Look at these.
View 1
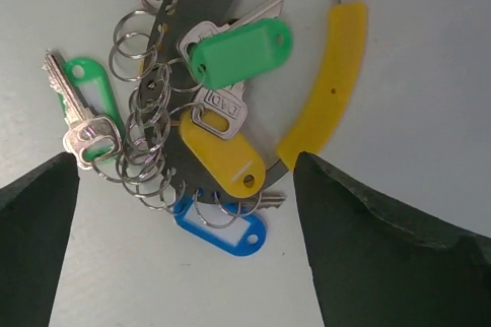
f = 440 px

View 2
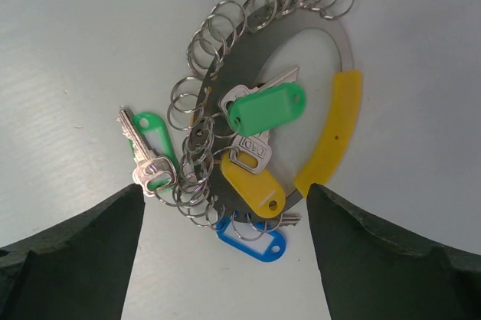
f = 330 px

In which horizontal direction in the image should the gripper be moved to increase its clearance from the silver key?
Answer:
right
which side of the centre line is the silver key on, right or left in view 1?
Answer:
left
